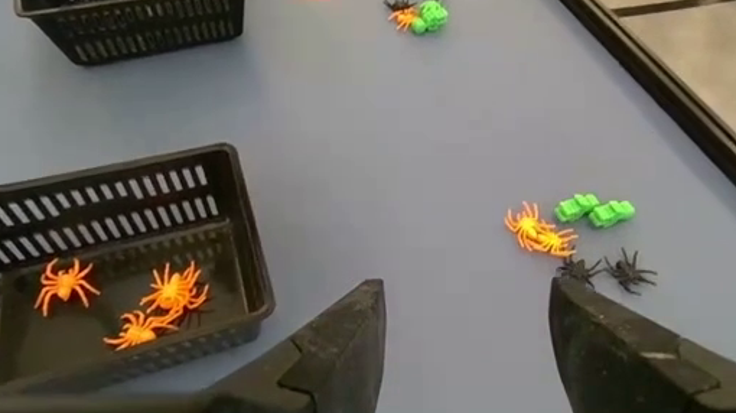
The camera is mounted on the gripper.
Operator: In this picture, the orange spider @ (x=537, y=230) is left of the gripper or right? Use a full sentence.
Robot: To center on the orange spider @ (x=537, y=230), the arm must translate right.
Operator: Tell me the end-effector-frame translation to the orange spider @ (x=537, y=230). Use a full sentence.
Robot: In the gripper's own frame, the offset from the fingertips to the orange spider @ (x=537, y=230) is 6.7 cm right, 5.6 cm down and 20.0 cm forward.
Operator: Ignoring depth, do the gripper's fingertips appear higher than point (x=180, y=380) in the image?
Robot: Yes.
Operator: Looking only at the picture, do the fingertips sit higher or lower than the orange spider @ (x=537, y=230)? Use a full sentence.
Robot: The fingertips are lower in the picture.
